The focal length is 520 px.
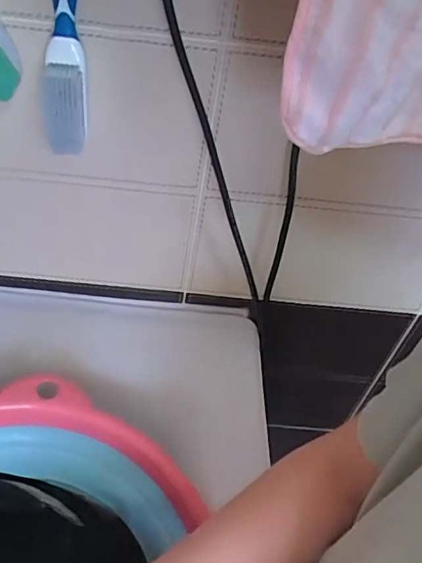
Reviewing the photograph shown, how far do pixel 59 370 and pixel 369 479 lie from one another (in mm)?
361

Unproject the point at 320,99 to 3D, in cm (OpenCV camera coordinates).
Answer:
(6.0, -10.0, 29.3)

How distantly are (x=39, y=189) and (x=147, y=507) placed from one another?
34.5 cm

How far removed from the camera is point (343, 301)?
0.67 meters

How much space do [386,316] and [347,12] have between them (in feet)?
1.62

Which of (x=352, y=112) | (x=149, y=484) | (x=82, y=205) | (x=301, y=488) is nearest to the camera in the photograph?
(x=352, y=112)

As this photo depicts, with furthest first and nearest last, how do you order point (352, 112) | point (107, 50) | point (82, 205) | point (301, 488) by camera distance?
point (82, 205) → point (107, 50) → point (301, 488) → point (352, 112)

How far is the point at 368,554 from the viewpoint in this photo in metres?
0.29

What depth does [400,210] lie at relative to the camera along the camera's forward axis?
1.889 feet

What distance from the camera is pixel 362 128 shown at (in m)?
0.33

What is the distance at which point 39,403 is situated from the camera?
49.8cm

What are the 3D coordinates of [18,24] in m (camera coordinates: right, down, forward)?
(-0.163, -0.216, 0.429)

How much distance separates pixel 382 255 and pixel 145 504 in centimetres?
38.2

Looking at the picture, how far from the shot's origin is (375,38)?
0.27 m

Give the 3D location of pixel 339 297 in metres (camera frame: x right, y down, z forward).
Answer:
(0.161, 0.020, 0.667)

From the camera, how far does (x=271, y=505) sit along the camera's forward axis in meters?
0.38

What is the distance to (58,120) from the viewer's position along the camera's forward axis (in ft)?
1.47

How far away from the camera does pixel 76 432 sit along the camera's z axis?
51.4 cm

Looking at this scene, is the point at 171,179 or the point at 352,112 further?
the point at 171,179

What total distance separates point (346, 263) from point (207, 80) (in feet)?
0.91

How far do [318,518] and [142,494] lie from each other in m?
0.20

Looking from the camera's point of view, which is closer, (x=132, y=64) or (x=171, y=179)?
(x=132, y=64)

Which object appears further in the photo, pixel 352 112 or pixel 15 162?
pixel 15 162
